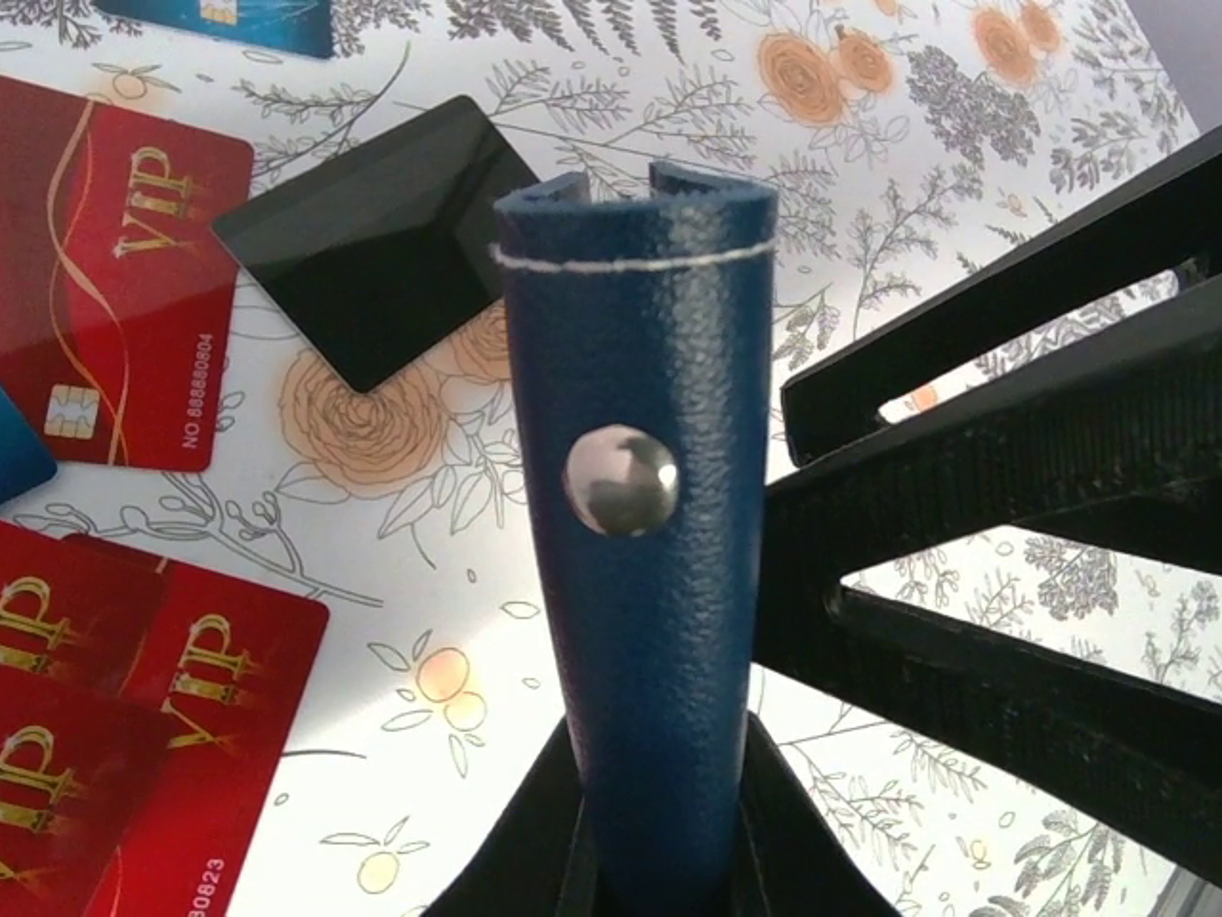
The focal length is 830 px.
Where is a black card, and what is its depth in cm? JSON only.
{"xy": [361, 239], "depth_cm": 21.0}
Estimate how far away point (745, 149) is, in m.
0.29
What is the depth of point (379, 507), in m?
0.19
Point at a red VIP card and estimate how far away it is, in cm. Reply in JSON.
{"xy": [96, 186], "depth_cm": 18.3}
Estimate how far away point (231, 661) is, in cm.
17.1
